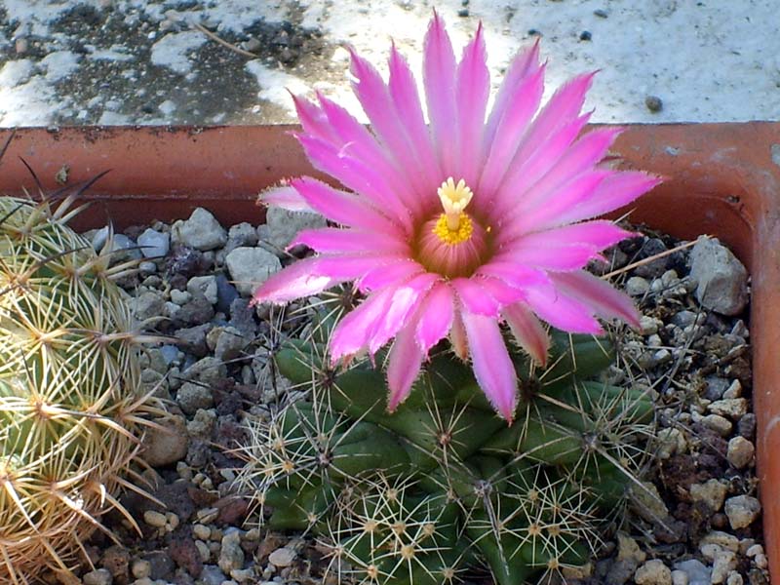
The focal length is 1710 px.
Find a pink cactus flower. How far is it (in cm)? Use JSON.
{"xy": [458, 213], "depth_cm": 28.4}
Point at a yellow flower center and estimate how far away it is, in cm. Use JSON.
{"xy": [453, 213], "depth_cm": 28.3}
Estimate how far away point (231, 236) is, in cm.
40.6
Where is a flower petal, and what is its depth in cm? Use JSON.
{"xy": [442, 93], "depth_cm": 30.1}
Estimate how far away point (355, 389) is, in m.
0.31
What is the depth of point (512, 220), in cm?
29.4
